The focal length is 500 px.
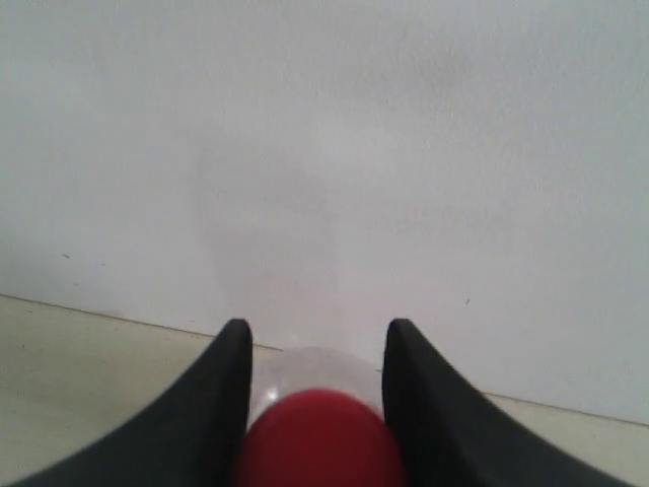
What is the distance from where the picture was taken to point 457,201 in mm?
214

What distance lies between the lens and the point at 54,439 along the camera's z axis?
285 millimetres

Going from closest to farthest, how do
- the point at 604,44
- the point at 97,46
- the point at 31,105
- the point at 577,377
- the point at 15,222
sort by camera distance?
1. the point at 604,44
2. the point at 97,46
3. the point at 31,105
4. the point at 15,222
5. the point at 577,377

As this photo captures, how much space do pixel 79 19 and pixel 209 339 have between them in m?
0.214

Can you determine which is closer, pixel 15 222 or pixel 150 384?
pixel 15 222

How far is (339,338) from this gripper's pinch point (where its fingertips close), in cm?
20.2

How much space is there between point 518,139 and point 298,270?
12.9cm

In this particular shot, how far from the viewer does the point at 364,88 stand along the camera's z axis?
0.603 ft

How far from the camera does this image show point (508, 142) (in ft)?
0.625

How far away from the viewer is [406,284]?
0.859ft

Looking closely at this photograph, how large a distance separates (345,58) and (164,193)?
112 millimetres

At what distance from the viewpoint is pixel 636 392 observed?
314 millimetres

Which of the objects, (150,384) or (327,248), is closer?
(327,248)

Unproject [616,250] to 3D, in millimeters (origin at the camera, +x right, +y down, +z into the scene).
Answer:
(128, 12, 220)

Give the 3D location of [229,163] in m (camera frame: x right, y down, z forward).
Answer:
(-0.041, -0.026, 0.220)

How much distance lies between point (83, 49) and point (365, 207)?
0.129 meters

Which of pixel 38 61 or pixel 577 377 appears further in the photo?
pixel 577 377

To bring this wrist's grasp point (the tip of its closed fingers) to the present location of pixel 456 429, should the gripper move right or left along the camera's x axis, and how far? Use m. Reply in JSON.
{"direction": "right", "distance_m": 0.020}

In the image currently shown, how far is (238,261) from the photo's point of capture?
0.883ft

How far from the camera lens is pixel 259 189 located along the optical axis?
22.7cm

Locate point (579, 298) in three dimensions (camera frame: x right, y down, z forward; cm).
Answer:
(12.6, 3.7, 24.8)

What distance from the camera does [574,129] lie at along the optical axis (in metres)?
0.182

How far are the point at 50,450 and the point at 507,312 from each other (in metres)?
0.263

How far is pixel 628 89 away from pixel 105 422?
30.6cm

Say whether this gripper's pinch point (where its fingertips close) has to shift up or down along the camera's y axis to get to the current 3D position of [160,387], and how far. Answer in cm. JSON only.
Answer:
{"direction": "down", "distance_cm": 6.9}

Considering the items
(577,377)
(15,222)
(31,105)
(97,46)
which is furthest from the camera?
(577,377)

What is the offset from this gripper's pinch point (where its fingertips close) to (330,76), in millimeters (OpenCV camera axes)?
(3, -85, 62)
